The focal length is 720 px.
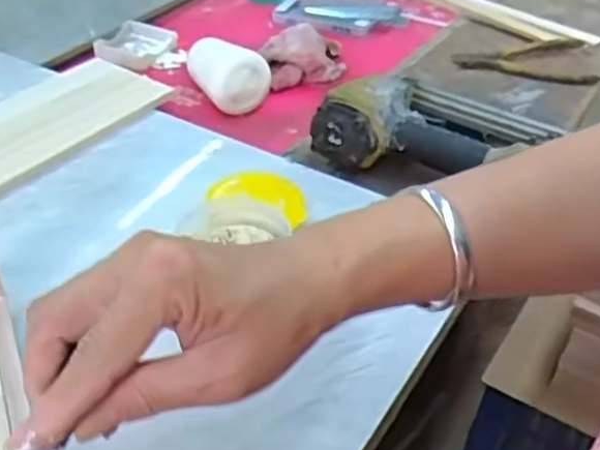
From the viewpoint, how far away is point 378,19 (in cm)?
90.0

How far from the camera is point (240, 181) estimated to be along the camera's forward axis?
1.943ft

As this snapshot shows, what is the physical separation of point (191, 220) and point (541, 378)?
1.565 ft

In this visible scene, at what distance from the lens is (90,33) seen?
2.733 ft

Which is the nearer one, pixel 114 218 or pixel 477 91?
pixel 114 218

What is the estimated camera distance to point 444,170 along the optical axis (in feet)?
2.09

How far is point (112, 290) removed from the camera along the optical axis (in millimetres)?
277

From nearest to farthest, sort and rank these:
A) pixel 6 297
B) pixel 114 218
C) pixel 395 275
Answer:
1. pixel 395 275
2. pixel 6 297
3. pixel 114 218

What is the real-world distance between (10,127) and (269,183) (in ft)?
0.86

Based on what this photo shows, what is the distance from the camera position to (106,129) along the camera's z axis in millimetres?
671

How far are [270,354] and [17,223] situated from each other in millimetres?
347

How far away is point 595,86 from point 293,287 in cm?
61.5

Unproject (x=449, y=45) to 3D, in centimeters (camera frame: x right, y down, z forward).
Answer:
(18.0, -21.8, 88.0)

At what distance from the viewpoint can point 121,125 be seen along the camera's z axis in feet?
2.24

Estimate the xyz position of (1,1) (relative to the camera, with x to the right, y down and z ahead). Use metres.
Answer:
(-0.393, -0.295, 0.919)

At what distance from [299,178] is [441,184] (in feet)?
0.88

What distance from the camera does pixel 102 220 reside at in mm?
561

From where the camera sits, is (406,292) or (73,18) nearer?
(406,292)

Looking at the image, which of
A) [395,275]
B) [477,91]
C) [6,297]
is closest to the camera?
[395,275]

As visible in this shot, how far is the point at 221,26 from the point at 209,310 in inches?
28.26

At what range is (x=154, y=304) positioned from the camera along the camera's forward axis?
0.865 ft

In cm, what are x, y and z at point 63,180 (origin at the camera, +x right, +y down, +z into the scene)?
(-20.1, -3.8, 59.7)

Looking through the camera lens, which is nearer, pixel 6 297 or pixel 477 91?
pixel 6 297
